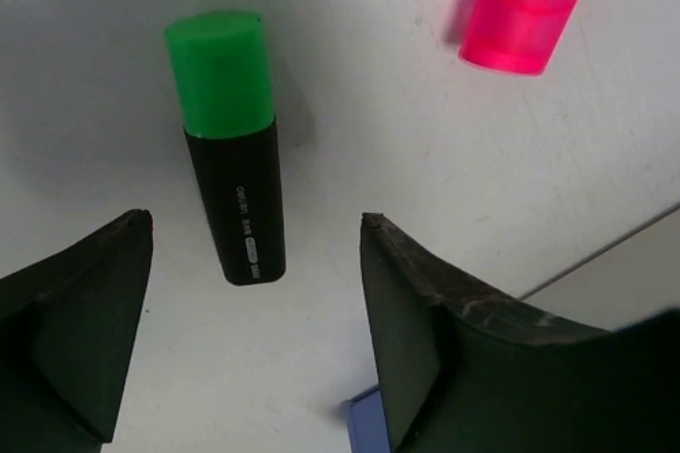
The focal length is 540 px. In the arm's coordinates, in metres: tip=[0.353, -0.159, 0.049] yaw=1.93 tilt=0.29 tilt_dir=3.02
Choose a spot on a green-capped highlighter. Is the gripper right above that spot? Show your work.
Green-capped highlighter: at (217, 48)
Going straight down, the gripper lands at: (245, 173)
Offset right in the image ≈ -0.006 m
Offset up in the image ≈ 0.043 m
Image right, in the arm's axes = (cos(yaw), sin(yaw)) = (cos(1.93), sin(1.93)) = (-0.352, 0.936)
Image up, in the arm's axes = (-sin(yaw), cos(yaw)) = (-0.936, -0.352)
Move = offset right × image right + offset up × image up = -0.006 × (-0.352, 0.936) + 0.043 × (-0.936, -0.352) = (-0.038, -0.021) m
Goal = tip + move = (0.353, -0.159) + (-0.038, -0.021) = (0.315, -0.180) m
Length of the move = √((-0.038)² + (-0.021)²) = 0.043 m
Lined up (within 0.02 m)? 0.043 ≥ 0.02, so no
